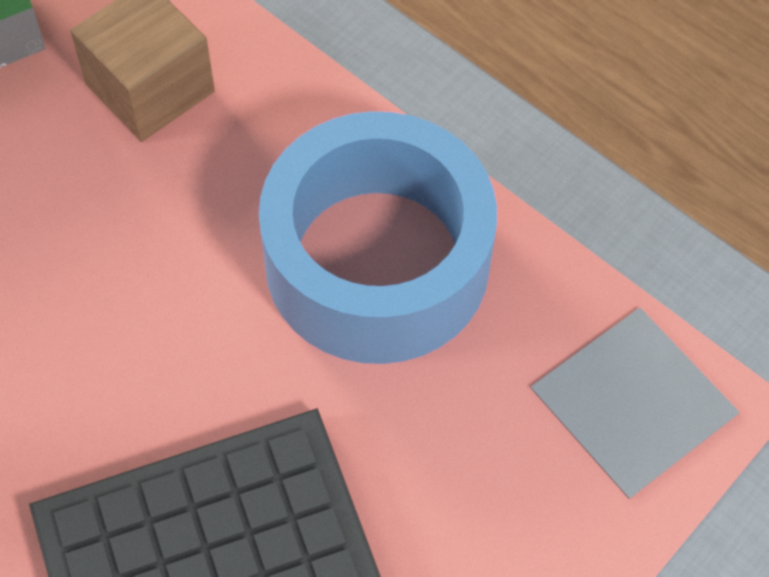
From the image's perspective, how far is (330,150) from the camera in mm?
672

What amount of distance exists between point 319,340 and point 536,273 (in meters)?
0.11

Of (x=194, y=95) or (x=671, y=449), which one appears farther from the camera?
(x=194, y=95)

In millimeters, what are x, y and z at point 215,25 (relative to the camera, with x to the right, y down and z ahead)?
(-87, -135, 763)

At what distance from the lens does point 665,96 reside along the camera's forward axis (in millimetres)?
1764

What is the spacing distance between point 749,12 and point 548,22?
248 mm

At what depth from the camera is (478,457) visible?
2.150 feet

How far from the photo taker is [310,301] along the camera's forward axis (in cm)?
64.0

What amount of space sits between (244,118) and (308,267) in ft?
0.41

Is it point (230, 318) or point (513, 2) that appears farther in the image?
point (513, 2)

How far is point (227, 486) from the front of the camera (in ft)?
2.07

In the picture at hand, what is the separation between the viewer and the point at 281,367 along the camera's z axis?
2.213 ft

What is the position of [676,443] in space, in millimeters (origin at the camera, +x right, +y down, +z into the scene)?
(129, 69, 657)

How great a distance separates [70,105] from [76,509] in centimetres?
21.9

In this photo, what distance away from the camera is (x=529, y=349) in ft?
2.23

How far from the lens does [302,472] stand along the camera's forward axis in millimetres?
636

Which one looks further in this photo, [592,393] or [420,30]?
[420,30]
